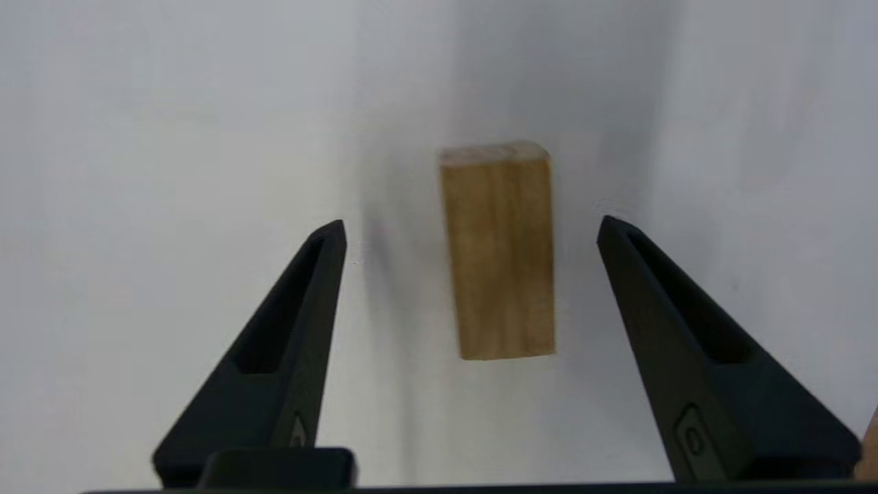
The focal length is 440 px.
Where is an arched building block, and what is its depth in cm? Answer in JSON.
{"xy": [496, 250], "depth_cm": 11.1}
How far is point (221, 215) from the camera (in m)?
0.146
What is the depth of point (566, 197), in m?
0.138
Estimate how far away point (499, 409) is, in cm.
17.1
